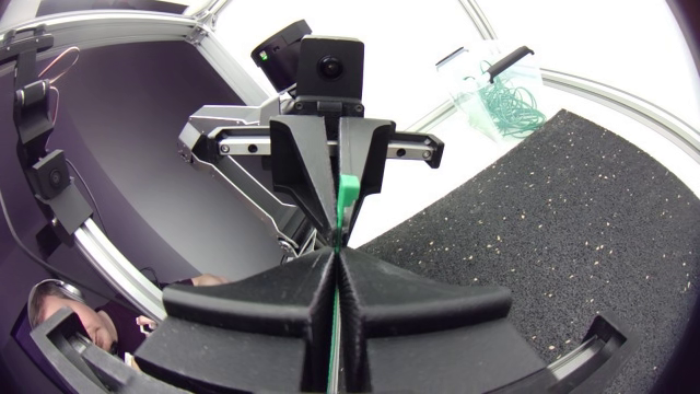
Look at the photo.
depth of pixel <295, 10>
I need it in m. Roughly is fine.
Answer:
0.64
What's the depth to pixel <243, 128> (m)? Roughly is fine.
Answer:
0.16
How far away from the viewer does pixel <230, 69> sit (m)? Roughly is fine.
Answer:
0.71
How far away from the viewer does pixel <421, 139> sit (m)? Roughly is fine.
Answer:
0.17
farther from camera: pixel <178, 120> or pixel <326, 160>?
Answer:
pixel <178, 120>
Estimate the distance between the camera and pixel <401, 20>. I need it in m. Roughly is fine.
Answer:
0.64
